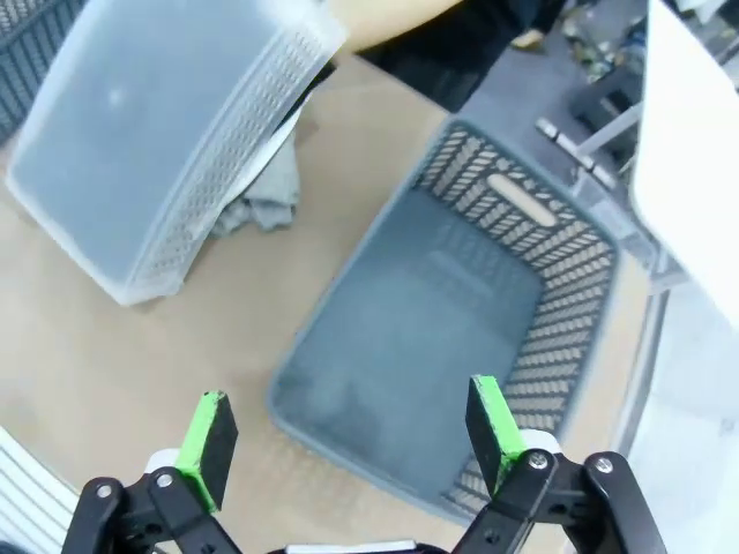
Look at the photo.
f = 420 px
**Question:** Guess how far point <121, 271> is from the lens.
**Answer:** About 289 mm.

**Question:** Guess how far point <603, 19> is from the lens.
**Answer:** About 2367 mm.

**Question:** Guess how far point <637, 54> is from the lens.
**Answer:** About 1407 mm.

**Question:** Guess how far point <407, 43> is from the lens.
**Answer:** About 592 mm.

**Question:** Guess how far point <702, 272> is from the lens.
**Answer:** About 610 mm.

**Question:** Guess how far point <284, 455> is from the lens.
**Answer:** About 362 mm.

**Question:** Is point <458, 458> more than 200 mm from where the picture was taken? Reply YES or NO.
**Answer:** YES

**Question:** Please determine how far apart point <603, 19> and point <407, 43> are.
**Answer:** It's about 2985 mm.

